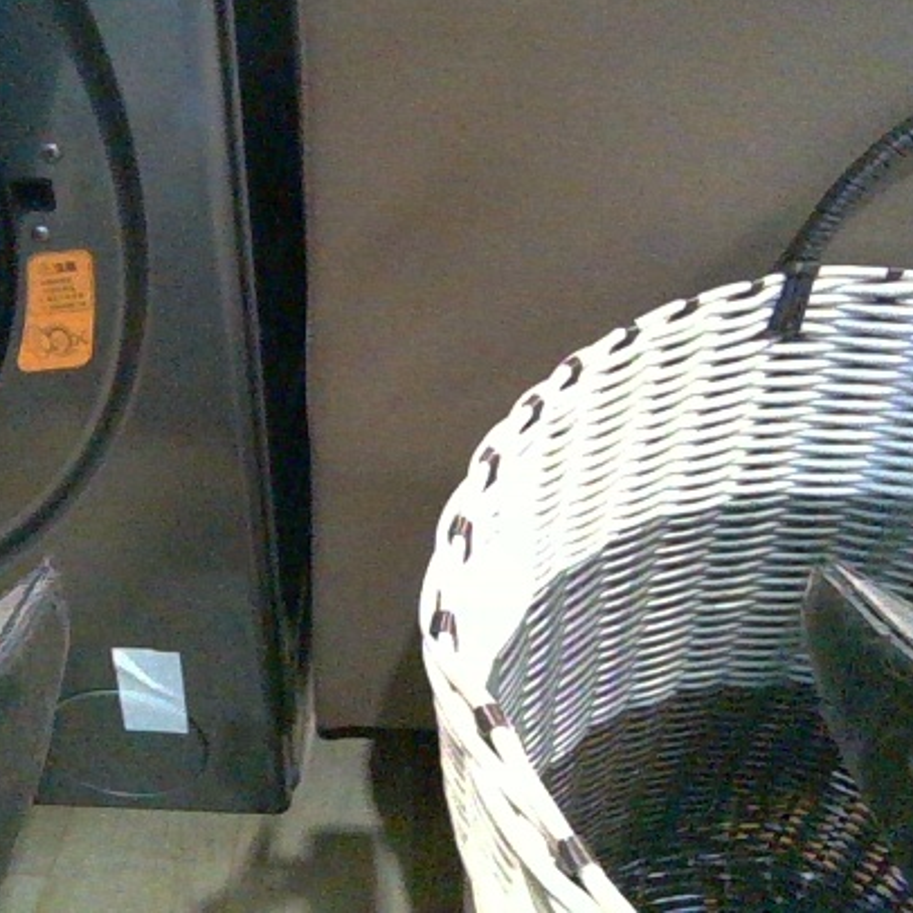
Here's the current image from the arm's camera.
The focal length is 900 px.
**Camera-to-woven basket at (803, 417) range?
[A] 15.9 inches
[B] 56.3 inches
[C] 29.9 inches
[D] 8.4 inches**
[A] 15.9 inches

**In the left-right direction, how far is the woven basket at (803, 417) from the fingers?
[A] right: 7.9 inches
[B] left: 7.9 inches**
[A] right: 7.9 inches

